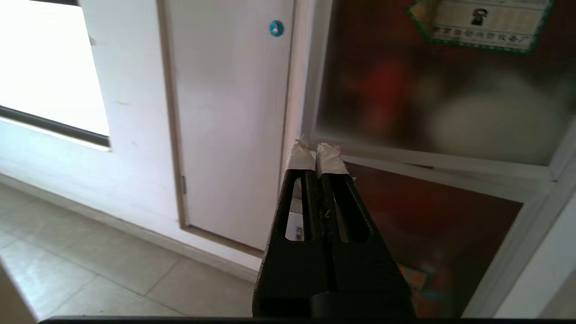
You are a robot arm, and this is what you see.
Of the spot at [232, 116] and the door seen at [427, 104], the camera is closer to the door seen at [427, 104].
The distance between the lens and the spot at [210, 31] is 1079 millimetres.
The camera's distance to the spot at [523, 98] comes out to 653 millimetres.
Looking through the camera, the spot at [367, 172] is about 844 millimetres away.
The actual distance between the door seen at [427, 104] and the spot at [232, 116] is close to 745 millimetres.
